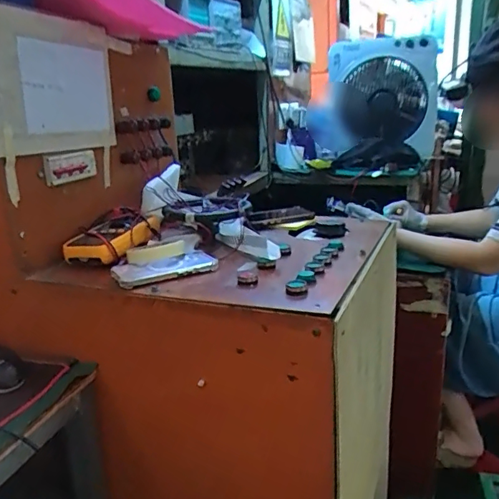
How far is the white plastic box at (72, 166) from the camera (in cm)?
84.5
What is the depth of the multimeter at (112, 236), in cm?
87.0
